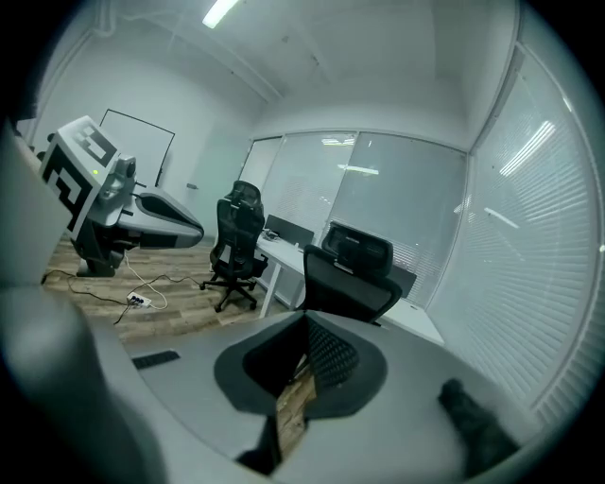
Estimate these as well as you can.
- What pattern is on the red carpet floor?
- The floor isn't red carpet; it's wood-look planks
- Could you figure out which of the chair located at <354, 277> and the spot at <334, 140> is farther away?
- The spot at <334, 140>.
- For this image, is the spot at <180, 200> less than 0.9 m away from the camera?
- No.
- When you look at this picture and think about how far things are from the camera, which would you say is nearer, the spot at <421, 194> or the spot at <184, 163>?
- The spot at <421, 194>.
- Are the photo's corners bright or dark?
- Dark, from the fisheye vignette
- i need the depth for the spot at <223, 242>
- About 1.25 m.
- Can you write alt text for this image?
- A wide-angle view from a gripper shows an office with desks, mesh chairs, glass partitions and a robotic device bearing black-and-white markers.
